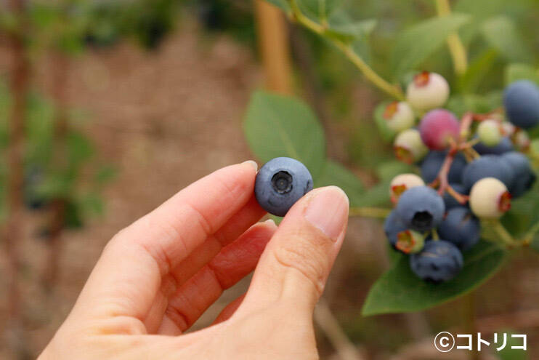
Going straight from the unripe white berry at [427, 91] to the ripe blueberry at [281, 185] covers 0.055 m.
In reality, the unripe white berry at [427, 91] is 0.014 m wide.
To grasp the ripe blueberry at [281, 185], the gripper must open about 0.017 m.
